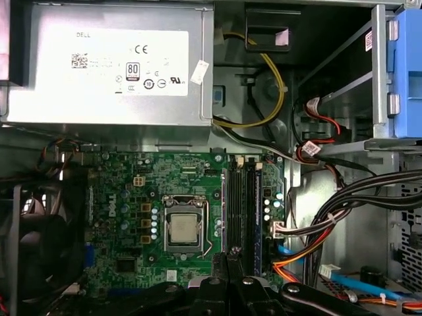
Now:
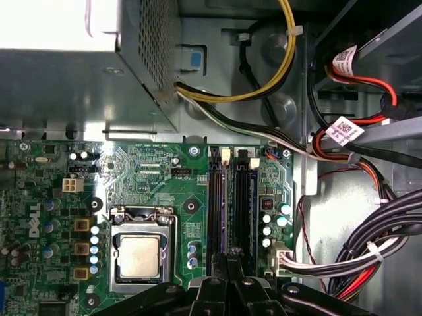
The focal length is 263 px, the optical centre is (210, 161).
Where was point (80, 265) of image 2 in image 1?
[144, 234]
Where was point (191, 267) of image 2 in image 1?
[217, 235]
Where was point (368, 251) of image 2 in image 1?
[328, 218]
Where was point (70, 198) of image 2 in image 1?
[136, 190]
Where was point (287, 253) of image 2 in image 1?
[280, 223]
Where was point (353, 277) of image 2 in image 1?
[319, 233]
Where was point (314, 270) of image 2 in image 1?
[296, 231]
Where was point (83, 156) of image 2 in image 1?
[146, 162]
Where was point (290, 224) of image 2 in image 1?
[282, 206]
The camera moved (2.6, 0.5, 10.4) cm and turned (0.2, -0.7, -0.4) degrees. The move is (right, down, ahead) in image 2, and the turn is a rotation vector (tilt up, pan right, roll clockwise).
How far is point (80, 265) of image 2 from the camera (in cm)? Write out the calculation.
In image 1: (144, 234)
Lens distortion: small
With the camera's turn undone = (144, 234) rotated by (-0.2, 0.7, 0.4) degrees = (147, 234)
Parallax in x = 147 − 80 = 67 px
Pixels from centre = 147 − 210 = -63 px
Depth = (focal length × move right − pixels from centre × move ahead) / parallax = (263 × 2.6 − (-63) × 10.4) / 67 = (683.8 − (-655.2)) / 67 = 1339 / 67 = 20.0 cm
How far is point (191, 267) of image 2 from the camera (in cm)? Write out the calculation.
In image 1: (217, 235)
Lens distortion: small
With the camera's turn undone = (217, 235) rotated by (-0.2, 0.7, 0.4) degrees = (220, 236)
Parallax in y = 236 − 267 = -31 px
Pixels from centre = 236 − 161 = 75 px
Depth = (focal length × move down − pixels from centre × move ahead) / parallax = (263 × 0.5 − 75 × 10.4) / (-31) = (131.5 − 780) / (-31) = -648.5 / (-31) = 20.9 cm
